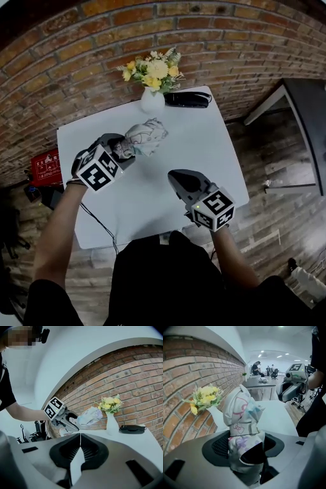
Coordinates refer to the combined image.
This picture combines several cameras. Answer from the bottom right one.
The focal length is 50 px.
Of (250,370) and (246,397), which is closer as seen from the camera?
(246,397)

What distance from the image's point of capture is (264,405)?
458mm

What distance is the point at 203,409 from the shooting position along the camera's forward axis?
8.37 inches

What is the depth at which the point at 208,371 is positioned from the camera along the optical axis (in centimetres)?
25.9

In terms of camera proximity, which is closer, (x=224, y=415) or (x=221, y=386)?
(x=224, y=415)

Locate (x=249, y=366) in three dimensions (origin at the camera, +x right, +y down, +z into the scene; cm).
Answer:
(29.3, -228.6, 222.9)

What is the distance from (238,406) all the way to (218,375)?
0.479 metres

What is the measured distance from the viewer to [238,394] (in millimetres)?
99

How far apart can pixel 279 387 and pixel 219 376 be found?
502 millimetres

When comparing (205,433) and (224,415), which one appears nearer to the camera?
(224,415)

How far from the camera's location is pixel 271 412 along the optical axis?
1.249 ft

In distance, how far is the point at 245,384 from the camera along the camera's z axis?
1168mm

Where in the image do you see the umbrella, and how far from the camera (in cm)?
(242,416), 8.5 cm

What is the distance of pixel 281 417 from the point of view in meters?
0.320

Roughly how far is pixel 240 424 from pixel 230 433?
29 millimetres

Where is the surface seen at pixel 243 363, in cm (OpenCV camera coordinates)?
(-3.2, -180.0, 155.2)

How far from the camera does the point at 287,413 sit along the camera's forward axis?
1.077 feet
